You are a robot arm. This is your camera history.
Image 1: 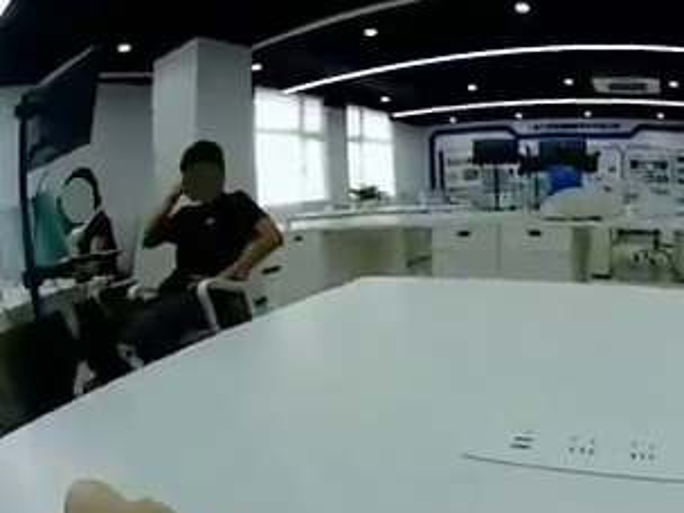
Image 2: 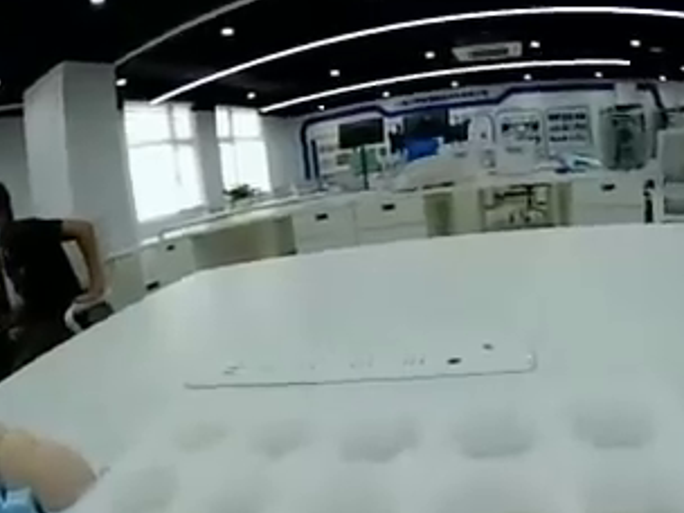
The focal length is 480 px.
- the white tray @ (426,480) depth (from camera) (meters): 0.17
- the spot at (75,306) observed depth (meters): 1.71
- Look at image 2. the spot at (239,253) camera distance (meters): 3.59
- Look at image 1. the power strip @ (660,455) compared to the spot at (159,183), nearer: power strip @ (660,455)
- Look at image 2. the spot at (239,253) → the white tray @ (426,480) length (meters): 3.52
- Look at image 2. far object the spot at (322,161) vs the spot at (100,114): spot at (322,161)
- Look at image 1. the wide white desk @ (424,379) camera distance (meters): 0.44
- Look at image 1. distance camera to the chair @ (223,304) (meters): 1.84
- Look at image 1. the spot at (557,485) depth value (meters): 0.24
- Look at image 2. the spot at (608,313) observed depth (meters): 0.37
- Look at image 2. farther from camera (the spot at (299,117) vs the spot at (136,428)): spot at (299,117)
